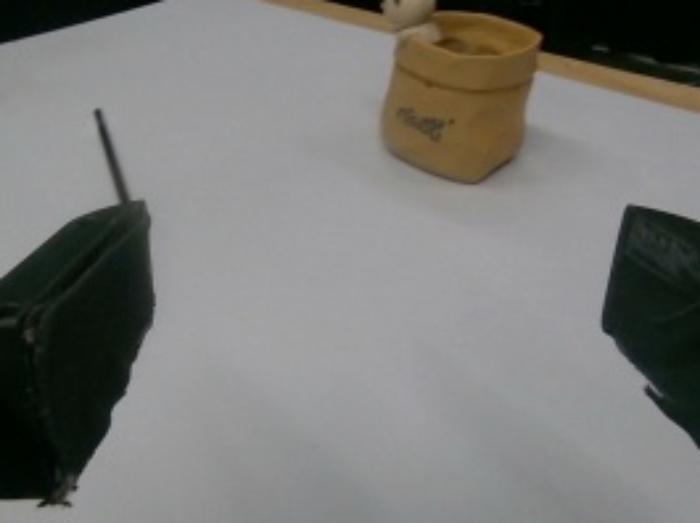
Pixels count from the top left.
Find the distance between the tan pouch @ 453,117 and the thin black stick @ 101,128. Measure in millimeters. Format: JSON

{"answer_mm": 241}

